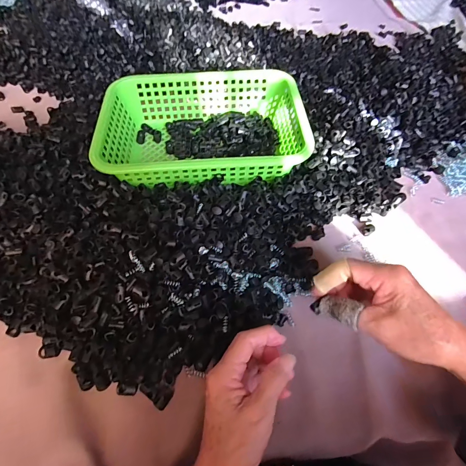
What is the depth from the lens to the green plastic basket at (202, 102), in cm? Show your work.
Opposite edges: (89, 149), (314, 140)
Physical span parallel to the image plane ≈ 35.0 cm
Span in pixels = √((314 − 89)² + (149 − 140)²) = 225 px
Focal length ≈ 310 px
Distance = focal length × physical span ÷ span in pixels = 310 × 35.0 ÷ 225 = 48.2 cm
